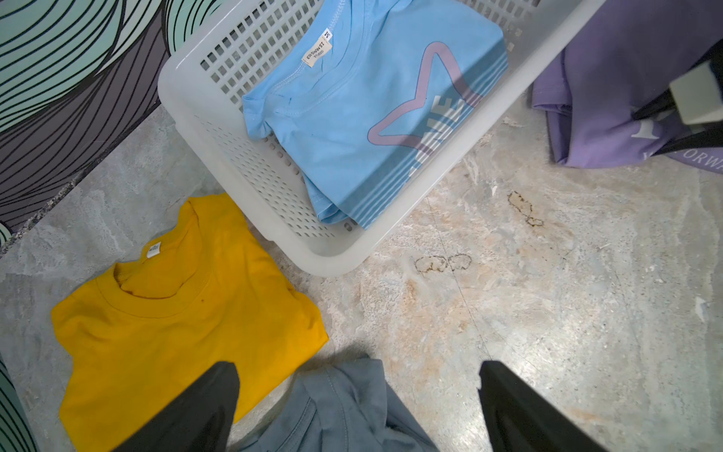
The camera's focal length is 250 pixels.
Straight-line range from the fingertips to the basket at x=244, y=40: 31.5 cm.
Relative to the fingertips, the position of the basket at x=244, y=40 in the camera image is higher.
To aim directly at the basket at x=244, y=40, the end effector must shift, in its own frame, up.
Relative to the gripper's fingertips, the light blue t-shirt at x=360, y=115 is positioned 0.2 cm right, 6.4 cm up and 25.2 cm forward.
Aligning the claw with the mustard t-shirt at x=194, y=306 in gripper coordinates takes 18.6 cm left and 11.7 cm down.
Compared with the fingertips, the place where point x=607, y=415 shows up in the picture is lower.
